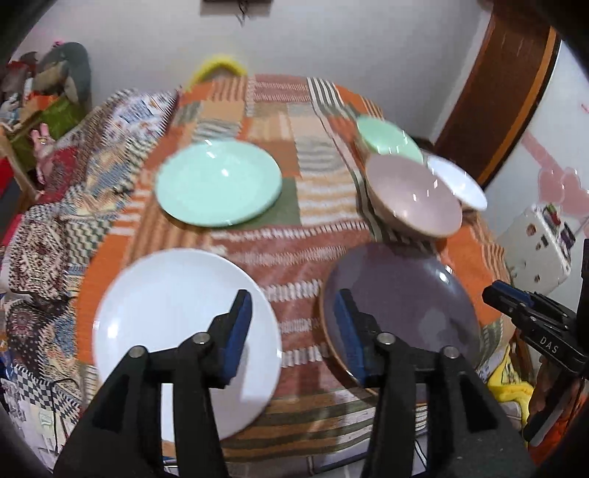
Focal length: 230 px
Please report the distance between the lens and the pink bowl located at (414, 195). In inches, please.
12.2 inches
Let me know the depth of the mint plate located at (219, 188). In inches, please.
11.9 inches
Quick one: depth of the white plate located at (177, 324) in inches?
7.3 inches
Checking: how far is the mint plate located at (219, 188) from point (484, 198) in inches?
18.4 inches
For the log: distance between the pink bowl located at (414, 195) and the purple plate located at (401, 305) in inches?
7.2 inches
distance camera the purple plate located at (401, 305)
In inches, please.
8.3 inches
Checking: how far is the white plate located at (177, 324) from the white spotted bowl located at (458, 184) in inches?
20.4 inches
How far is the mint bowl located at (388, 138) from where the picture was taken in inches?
15.7 inches
